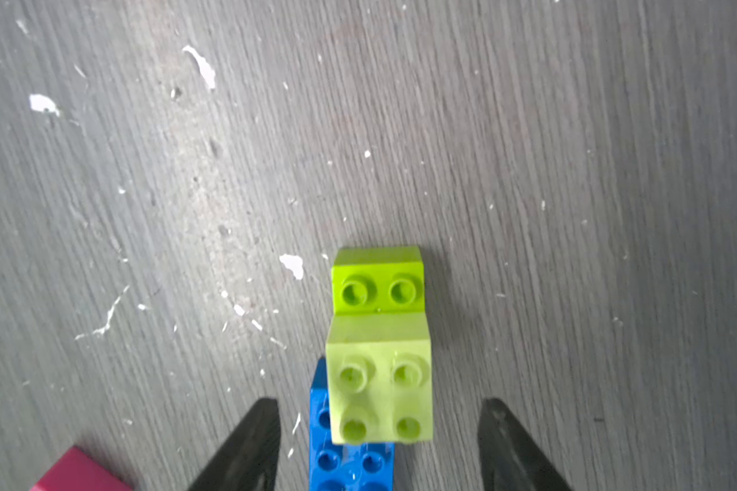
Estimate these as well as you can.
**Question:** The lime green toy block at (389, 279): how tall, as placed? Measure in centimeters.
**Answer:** 2.3 cm.

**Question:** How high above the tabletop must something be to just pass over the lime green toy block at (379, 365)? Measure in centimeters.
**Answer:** 4.3 cm.

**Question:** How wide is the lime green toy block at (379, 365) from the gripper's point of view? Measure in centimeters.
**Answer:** 3.0 cm.

